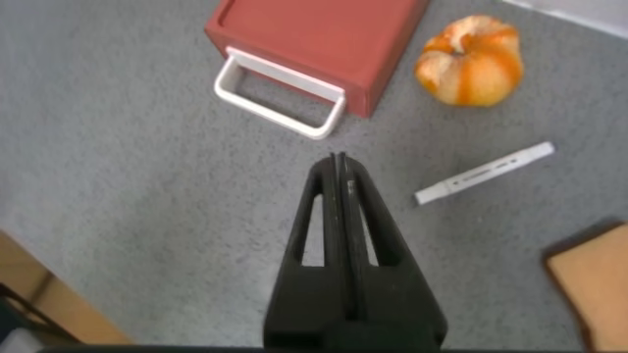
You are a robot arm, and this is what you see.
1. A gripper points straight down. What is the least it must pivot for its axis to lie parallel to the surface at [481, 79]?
Roughly 58 degrees
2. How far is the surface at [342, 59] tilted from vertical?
Roughly 86 degrees
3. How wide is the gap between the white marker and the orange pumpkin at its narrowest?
Roughly 5.3cm
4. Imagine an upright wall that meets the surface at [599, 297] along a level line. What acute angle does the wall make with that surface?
Roughly 89 degrees
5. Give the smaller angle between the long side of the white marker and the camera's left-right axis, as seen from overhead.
Roughly 20 degrees
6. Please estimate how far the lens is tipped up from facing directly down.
Roughly 18 degrees
